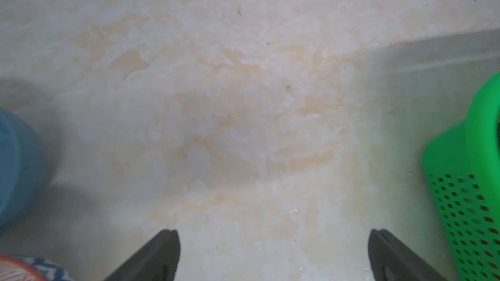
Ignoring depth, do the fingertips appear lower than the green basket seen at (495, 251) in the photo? no
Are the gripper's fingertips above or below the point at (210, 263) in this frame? above
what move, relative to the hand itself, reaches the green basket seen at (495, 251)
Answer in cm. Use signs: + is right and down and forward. (+16.0, +5.5, +2.7)
